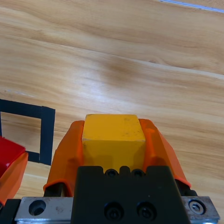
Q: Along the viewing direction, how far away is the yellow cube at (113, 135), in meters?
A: The yellow cube at (113, 135) sits about 0.118 m away.
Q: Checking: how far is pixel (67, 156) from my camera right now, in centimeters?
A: Pixel (67, 156) sits about 10.1 cm away.
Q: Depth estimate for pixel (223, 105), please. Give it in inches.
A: I'd say 9.7 in.
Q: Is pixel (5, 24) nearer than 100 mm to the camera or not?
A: No
